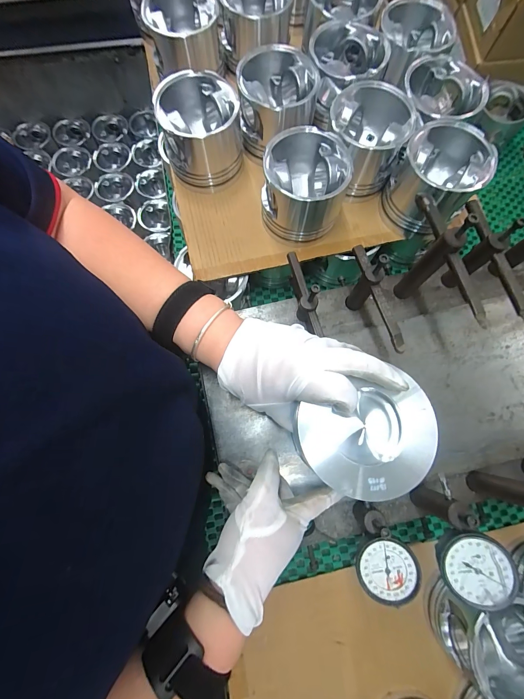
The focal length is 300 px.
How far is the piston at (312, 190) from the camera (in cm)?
41.6
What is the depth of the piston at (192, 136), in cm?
43.9
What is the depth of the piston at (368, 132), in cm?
43.3
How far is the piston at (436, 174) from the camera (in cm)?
41.8
